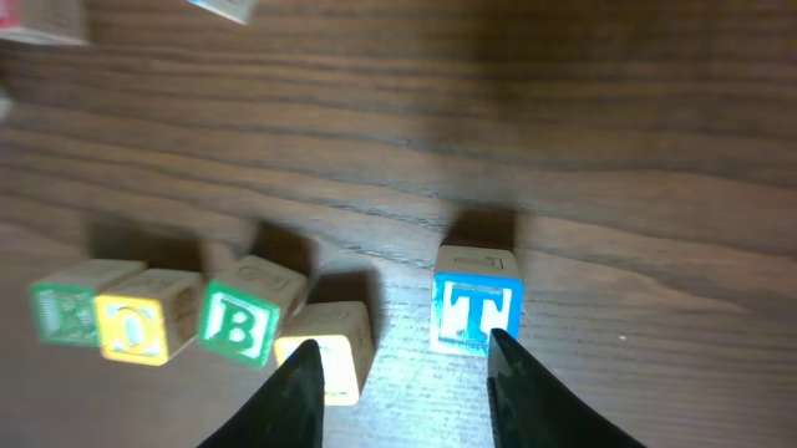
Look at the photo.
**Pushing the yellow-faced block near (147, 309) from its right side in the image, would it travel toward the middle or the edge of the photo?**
the edge

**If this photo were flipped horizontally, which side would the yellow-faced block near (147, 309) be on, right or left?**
right

